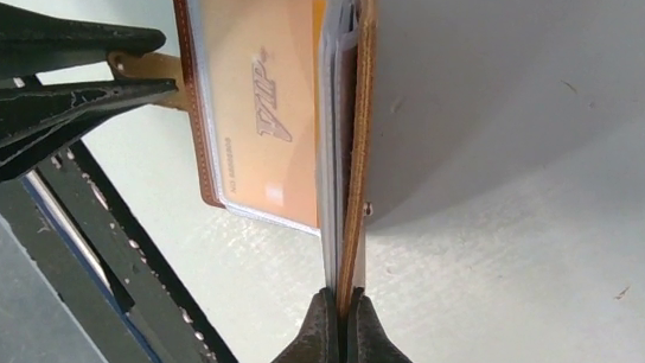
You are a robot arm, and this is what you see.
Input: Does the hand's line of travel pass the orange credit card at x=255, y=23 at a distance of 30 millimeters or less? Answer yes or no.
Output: No.
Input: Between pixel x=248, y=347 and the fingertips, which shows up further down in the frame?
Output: Pixel x=248, y=347 is further down in the frame.
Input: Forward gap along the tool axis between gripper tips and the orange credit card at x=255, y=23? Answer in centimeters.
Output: 8.7 centimeters in the pointing direction.
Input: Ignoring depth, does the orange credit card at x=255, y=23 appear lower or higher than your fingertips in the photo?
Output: The orange credit card at x=255, y=23 is higher in the photo.
